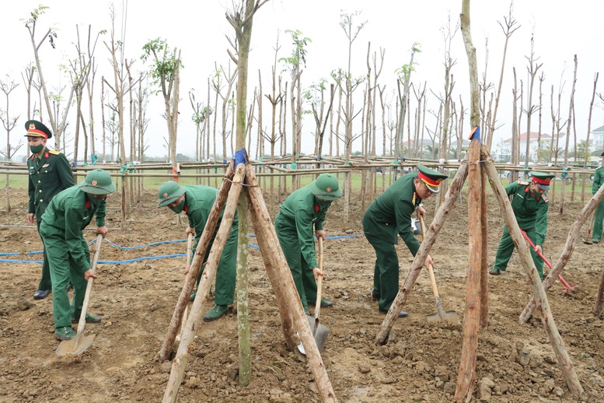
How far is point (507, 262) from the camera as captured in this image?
245 inches

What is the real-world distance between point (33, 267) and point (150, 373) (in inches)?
151

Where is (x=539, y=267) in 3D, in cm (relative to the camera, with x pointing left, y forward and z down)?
(-299, 532, 83)

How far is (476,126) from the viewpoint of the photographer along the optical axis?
3102mm

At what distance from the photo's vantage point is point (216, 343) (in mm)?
3725

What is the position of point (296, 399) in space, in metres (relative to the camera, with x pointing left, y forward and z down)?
(0.04, 2.98, 1.40)

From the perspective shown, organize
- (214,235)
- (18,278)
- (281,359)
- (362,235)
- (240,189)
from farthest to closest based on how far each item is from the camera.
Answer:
(362,235) > (18,278) > (214,235) > (281,359) > (240,189)

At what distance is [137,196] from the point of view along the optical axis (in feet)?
40.9

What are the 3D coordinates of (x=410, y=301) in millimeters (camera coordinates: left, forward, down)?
(-1235, 4828, 1141)

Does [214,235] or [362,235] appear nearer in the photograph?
[214,235]

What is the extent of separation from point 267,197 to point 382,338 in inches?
363

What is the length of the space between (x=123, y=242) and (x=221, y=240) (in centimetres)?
546

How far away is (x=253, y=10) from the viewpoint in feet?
8.79

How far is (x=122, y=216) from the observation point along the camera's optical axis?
817 centimetres

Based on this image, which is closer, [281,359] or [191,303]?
[281,359]

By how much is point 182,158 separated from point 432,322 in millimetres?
36943

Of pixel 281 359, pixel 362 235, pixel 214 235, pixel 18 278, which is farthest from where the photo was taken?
pixel 362 235

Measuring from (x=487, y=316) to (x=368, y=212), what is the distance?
1.57 meters

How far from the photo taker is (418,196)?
13.8 feet

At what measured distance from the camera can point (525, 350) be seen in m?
3.54

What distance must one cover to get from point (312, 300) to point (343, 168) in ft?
14.3

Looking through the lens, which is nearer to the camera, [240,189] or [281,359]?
[240,189]

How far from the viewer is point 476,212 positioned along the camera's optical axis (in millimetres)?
3006
